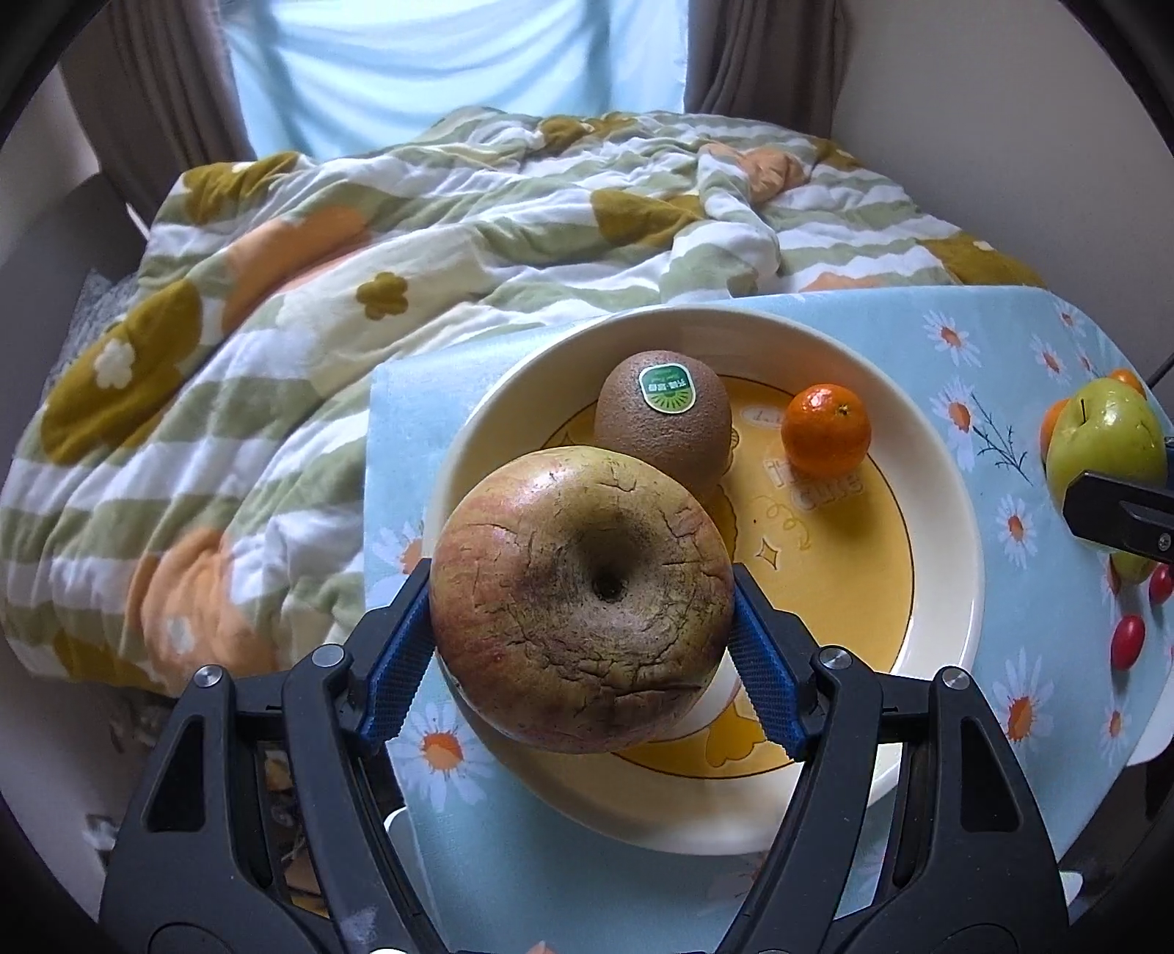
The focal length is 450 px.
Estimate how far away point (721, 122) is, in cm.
90.8
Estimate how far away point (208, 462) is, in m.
0.385
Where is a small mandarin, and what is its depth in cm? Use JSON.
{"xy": [826, 430], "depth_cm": 14.7}
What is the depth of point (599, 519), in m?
0.088
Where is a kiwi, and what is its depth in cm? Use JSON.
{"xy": [662, 419], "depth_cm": 14.4}
